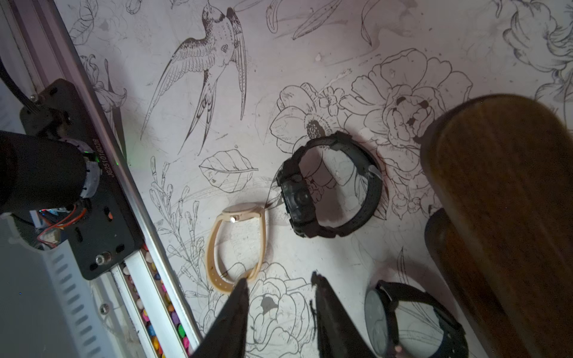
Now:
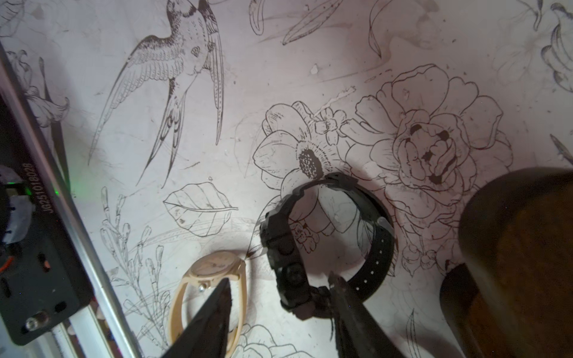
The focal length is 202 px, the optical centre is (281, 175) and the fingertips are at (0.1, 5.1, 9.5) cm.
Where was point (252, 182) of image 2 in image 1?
[270, 148]
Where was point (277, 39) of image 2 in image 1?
[288, 35]
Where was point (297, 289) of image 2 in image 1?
[305, 208]
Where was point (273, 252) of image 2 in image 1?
[287, 183]
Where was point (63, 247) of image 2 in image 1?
[122, 202]
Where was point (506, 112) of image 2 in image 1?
[475, 83]
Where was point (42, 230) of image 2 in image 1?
[107, 189]
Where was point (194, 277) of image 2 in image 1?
[226, 213]
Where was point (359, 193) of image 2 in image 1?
[353, 147]
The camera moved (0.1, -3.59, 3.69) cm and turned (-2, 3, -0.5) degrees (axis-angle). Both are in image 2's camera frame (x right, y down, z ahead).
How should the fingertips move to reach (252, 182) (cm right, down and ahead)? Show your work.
In image 1: (270, 148)
Lens distortion: small
Without the rotation = (270, 148) rotated by (2, -3, 0.5) degrees = (260, 141)
Parallax in y = 141 - 182 = -41 px
Pixels from centre = 141 - 175 = -34 px
Depth = (focal length × move down - pixels from centre × move ahead) / parallax = (202 × (-3.59) - (-34) × 3.69) / (-41) = (-725.18 - (-125.46)) / (-41) = -599.72 / (-41) = 14.6 cm
Right of the camera = (x - centre x) × depth / focal length = (252 - 281) × 14.6 / 202 = -2.1 cm
Down from the camera = (y - centre y) × depth / focal length = (182 - 175) × 14.6 / 202 = 0.5 cm
From the fingertips = (right, down, depth) - fingertips = (-2.1, 0.5, 14.6) - (0.1, 5.1, 9.5) = (-2.2, -4.6, 5.1) cm
Is that point where the fingertips would close? no
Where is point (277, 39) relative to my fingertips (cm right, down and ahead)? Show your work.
In image 1: (288, 35)
Lens distortion: small, but non-square pixels can throw off triangulation
Estimated depth ≈ 15.3 cm
Right of the camera ≈ -0.3 cm
Down from the camera ≈ -9.6 cm
From the fingertips = (right, down, depth) - fingertips = (-0.3, -9.6, 15.3) - (0.1, 5.1, 9.5) = (-0.4, -14.7, 5.8) cm
Is that point where the fingertips would close? no
